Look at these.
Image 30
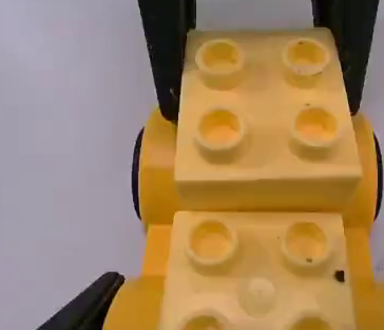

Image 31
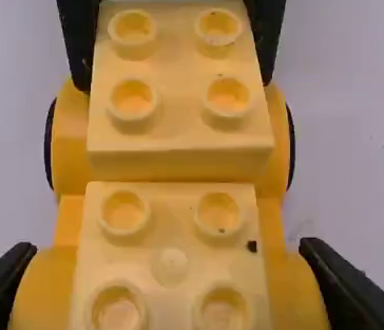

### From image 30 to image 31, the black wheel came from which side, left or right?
right

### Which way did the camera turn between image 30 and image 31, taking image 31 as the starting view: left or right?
left

